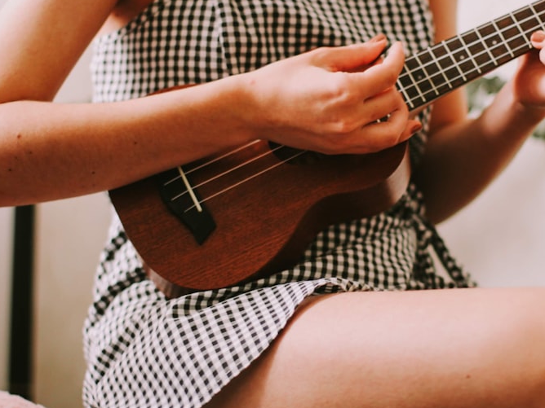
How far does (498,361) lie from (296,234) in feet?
0.96

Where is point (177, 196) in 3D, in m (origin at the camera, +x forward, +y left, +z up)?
(0.71, 0.10, 0.01)

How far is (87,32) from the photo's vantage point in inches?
28.3

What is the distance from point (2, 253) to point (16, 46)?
2.96 ft

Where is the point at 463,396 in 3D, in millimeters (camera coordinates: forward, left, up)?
(464, -141, -142)

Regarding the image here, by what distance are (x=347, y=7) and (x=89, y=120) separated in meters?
0.40

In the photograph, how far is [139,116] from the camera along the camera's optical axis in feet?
2.17

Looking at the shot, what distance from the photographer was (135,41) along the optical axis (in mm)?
790

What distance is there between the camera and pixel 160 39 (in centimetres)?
77

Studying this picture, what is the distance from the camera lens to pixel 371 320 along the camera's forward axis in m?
0.52

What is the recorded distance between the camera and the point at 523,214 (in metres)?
1.32

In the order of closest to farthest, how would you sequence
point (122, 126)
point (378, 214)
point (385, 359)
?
1. point (385, 359)
2. point (122, 126)
3. point (378, 214)

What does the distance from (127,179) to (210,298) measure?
152 mm

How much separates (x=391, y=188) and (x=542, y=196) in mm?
682

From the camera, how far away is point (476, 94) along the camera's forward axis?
1344mm

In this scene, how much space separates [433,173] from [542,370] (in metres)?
0.58

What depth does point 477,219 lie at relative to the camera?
1425 millimetres

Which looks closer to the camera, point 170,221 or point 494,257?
point 170,221

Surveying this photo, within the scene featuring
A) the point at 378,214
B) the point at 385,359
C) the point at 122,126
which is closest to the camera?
the point at 385,359

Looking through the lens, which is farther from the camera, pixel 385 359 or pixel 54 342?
pixel 54 342

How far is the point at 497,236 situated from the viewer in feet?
4.52

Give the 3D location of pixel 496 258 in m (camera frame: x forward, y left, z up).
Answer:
(1.37, -0.49, -0.12)

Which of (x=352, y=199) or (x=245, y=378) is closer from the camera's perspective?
(x=245, y=378)
